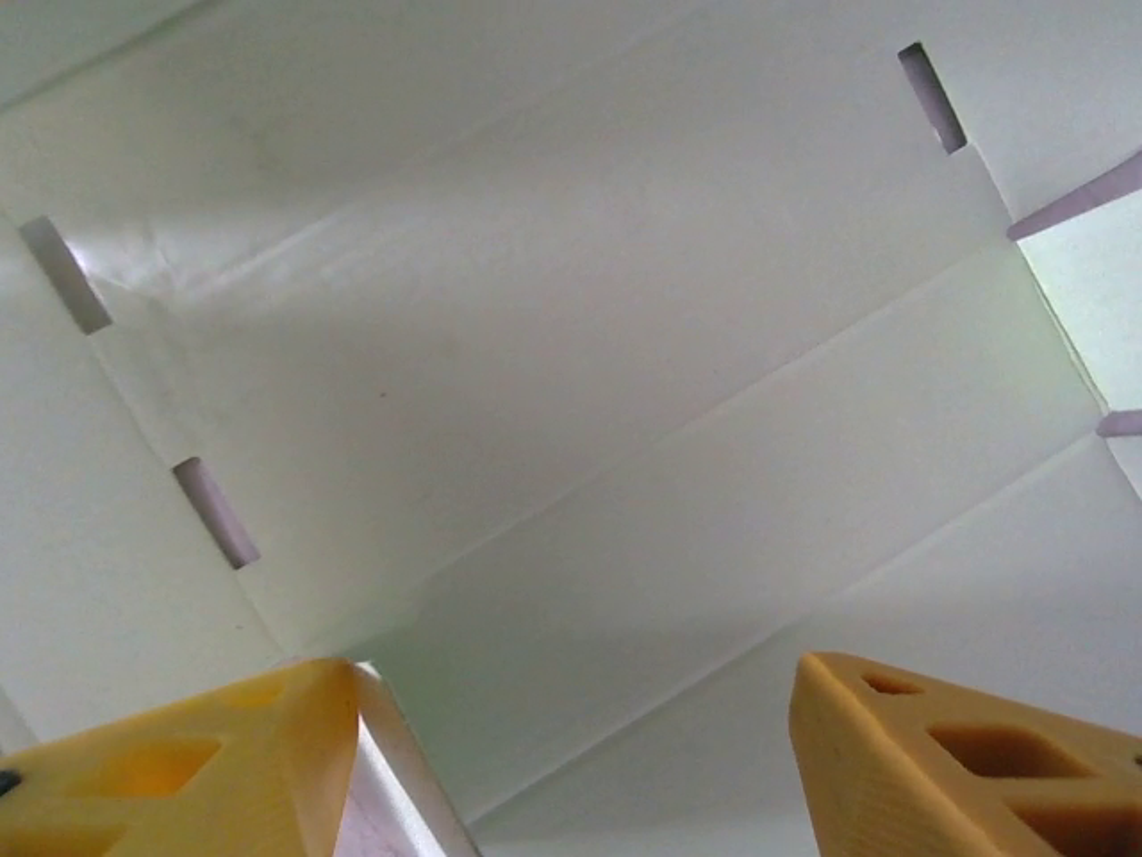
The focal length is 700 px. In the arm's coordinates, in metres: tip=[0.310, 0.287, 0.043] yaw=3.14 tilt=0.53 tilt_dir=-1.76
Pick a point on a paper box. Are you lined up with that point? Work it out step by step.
Paper box: pixel (589, 357)
Going straight down, the gripper lands at: (555, 644)
Gap right in the picture ≈ 0.007 m
Gap up in the picture ≈ 0.049 m
Picture right, in the arm's axes = (cos(yaw), sin(yaw)) = (cos(3.14), sin(3.14)) = (-1.000, 0.002)
Picture up, in the arm's axes = (-sin(yaw), cos(yaw)) = (-0.002, -1.000)
Move = gap right · picture right + gap up · picture up = 0.007 · (-1.000, 0.002) + 0.049 · (-0.002, -1.000) = (-0.007, -0.049) m
Goal = tip + move = (0.310, 0.287) + (-0.007, -0.049) = (0.303, 0.238) m
Length of the move = √((-0.007)² + (-0.049)²) = 0.049 m
Lined up (within 0.02 m)? 0.049 ≥ 0.02, so no
